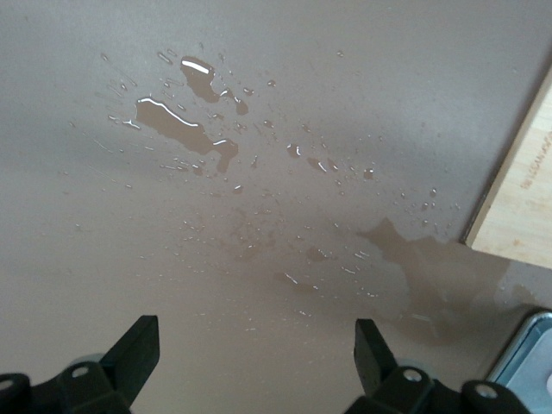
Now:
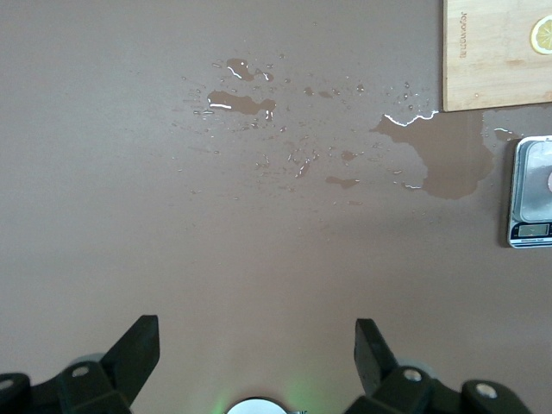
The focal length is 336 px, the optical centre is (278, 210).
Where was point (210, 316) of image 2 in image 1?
hidden
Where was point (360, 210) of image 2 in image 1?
[305, 324]
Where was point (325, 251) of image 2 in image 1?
[243, 355]
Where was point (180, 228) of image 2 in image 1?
[48, 269]
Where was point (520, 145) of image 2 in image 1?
[540, 318]
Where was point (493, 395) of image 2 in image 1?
on the gripper
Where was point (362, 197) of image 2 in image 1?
[315, 309]
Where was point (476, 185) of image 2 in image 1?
[461, 339]
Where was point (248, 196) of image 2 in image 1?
[160, 259]
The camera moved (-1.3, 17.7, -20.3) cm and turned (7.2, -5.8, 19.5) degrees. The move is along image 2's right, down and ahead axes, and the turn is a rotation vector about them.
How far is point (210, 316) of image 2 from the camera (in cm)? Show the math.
In image 1: hidden, so can't triangulate
Depth ~ 66.7 cm
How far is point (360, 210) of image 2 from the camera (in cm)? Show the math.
In image 1: (305, 324)
Lens distortion: small
Without the rotation = (305, 324) rotated by (-7.2, 5.8, -19.5) degrees = (388, 352)
Parallax in y = 352 - 210 = 142 px
Pixels from centre = 352 - 210 = 142 px
Depth = (focal length * move down - pixels from centre * move ahead) / parallax = (336 * 17.7 - 142 * (-20.3)) / 142 = (5947.2 - (-2882.6)) / 142 = 8829.8 / 142 = 62.2 cm
